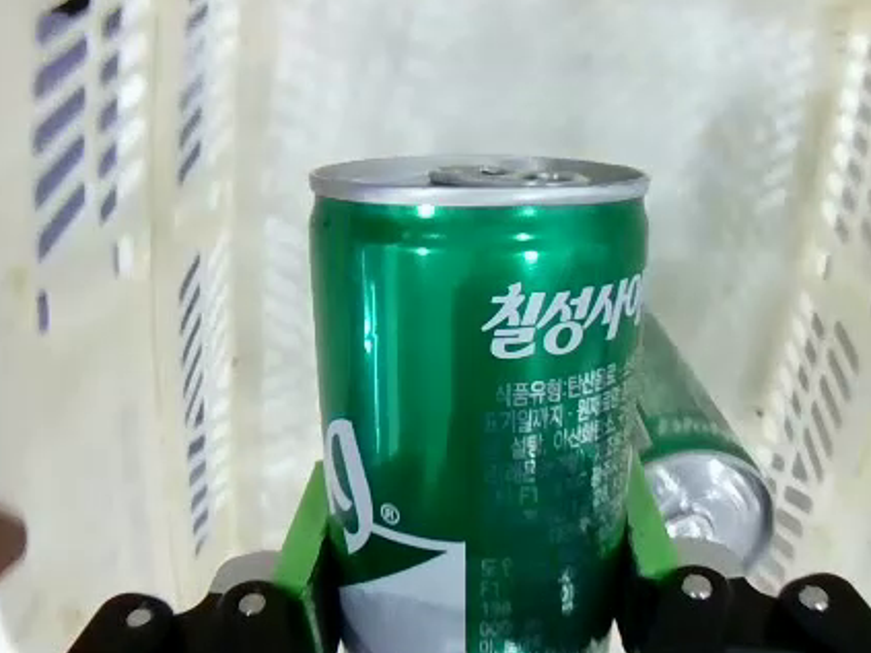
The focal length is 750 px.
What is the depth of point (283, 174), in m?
0.288
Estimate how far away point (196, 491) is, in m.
0.262
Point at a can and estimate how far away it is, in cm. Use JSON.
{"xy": [476, 279], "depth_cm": 9.4}
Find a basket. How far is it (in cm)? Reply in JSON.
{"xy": [834, 11], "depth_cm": 26.4}
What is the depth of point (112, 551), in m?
0.182
